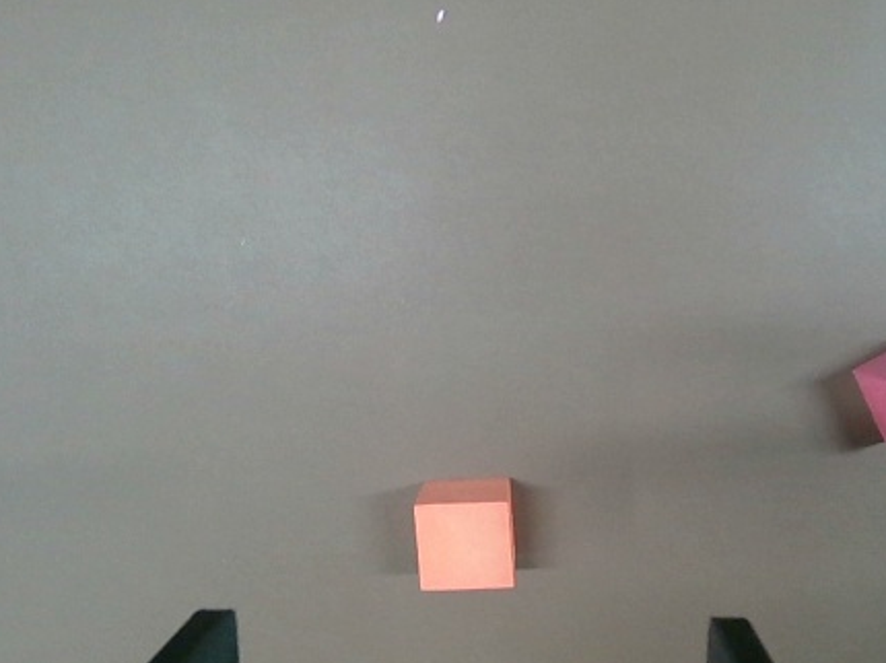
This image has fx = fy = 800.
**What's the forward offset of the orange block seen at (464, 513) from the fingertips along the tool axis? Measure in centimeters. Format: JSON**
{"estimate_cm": 36}

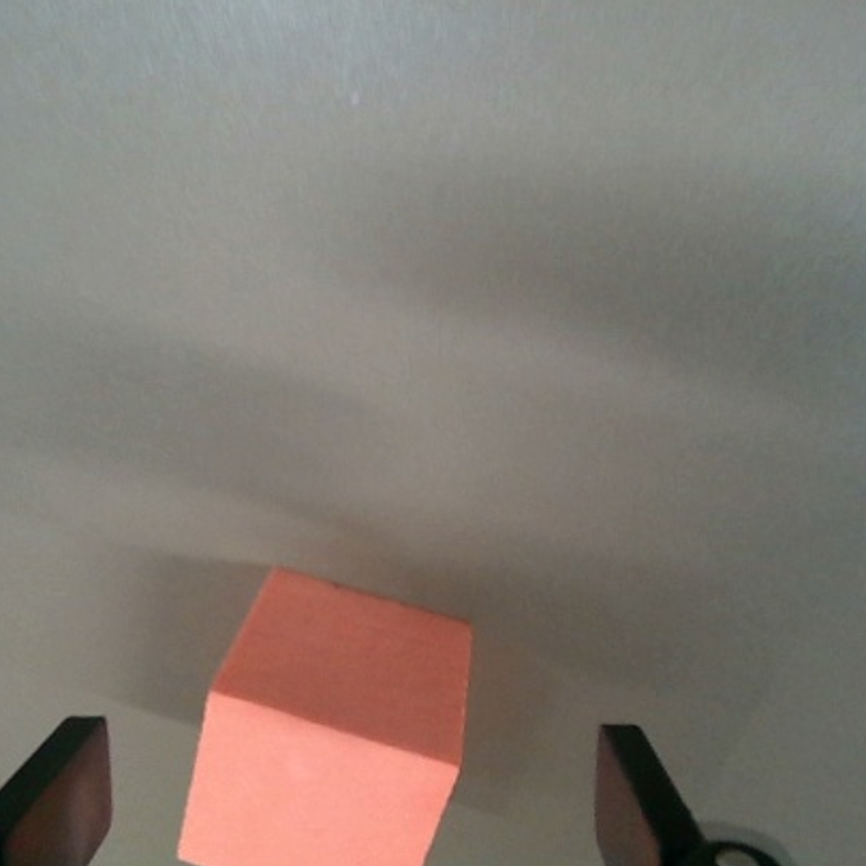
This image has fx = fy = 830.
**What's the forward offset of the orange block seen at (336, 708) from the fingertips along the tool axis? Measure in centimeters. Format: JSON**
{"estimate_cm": 4}

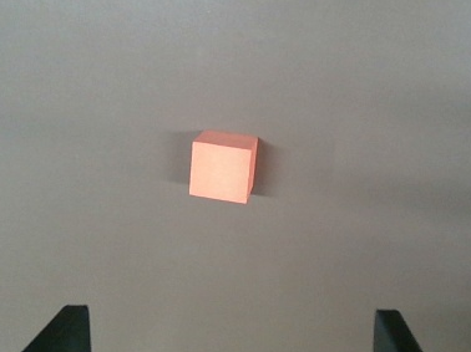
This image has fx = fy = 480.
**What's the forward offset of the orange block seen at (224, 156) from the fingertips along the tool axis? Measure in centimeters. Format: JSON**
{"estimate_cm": 34}

